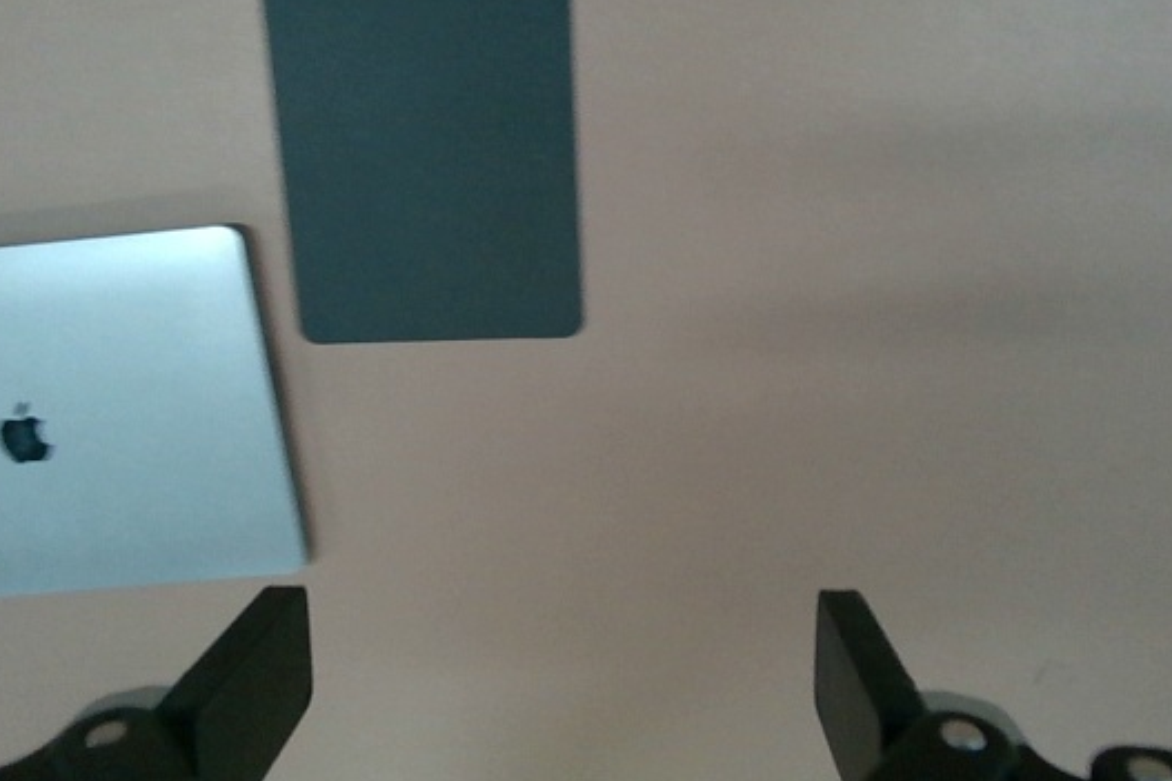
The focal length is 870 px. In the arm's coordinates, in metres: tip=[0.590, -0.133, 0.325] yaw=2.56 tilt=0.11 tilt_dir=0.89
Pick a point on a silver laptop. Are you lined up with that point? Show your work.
Silver laptop: pixel (92, 432)
Going straight down, the gripper lands at: (603, 307)
Offset right in the picture ≈ -0.301 m
Offset up in the picture ≈ -0.067 m
Picture right, in the arm's axes = (cos(yaw), sin(yaw)) = (cos(2.56), sin(2.56)) = (-0.836, 0.549)
Picture up, in the arm's axes = (-sin(yaw), cos(yaw)) = (-0.549, -0.836)
Move = offset right * picture right + offset up * picture up = -0.301 * (-0.836, 0.549) + (-0.067) * (-0.549, -0.836) = (0.288, -0.109) m
Target = tip + move = (0.590, -0.133) + (0.288, -0.109) = (0.878, -0.242) m
Distance to move = sqrt(0.288^2 + (-0.109)^2) = 0.308 m
Lined up (within 0.02 m)? 0.308 >= 0.02, so no
